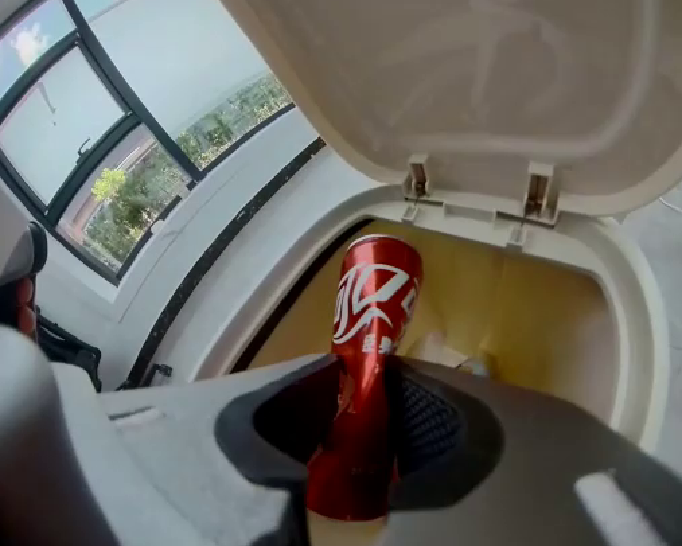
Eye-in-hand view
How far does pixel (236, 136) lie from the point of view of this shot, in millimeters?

~1358mm

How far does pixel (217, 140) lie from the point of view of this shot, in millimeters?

~1274mm

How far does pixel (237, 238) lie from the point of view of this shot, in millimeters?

~1263mm

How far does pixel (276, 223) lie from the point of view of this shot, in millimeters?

~1162mm

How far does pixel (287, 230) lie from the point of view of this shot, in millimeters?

~1074mm

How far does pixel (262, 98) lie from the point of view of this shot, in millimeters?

~1361mm

